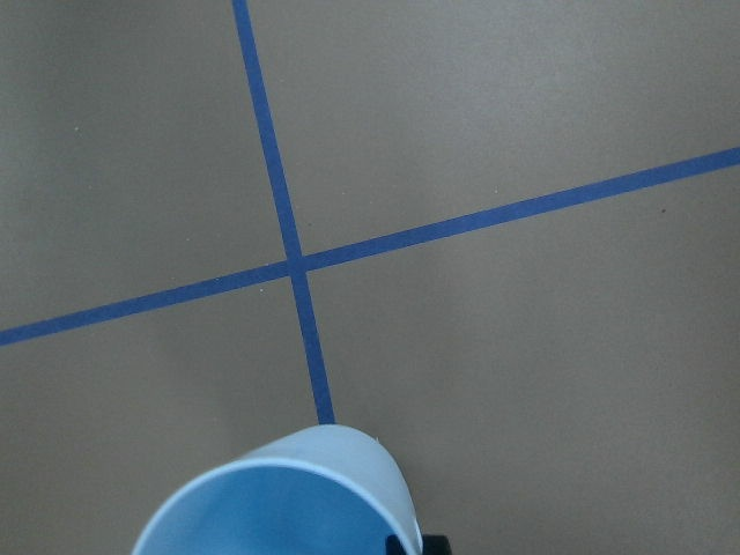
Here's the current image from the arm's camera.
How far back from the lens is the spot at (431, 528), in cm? Roughly 30.2 centimetres.
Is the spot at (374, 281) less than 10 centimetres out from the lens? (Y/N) N.
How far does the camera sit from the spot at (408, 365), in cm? Roughly 31.6 centimetres.
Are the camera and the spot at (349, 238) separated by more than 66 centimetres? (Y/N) N.
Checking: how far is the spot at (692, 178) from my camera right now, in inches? Roughly 12.1 inches.
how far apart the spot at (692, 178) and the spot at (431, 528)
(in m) Roughly 0.250 metres.
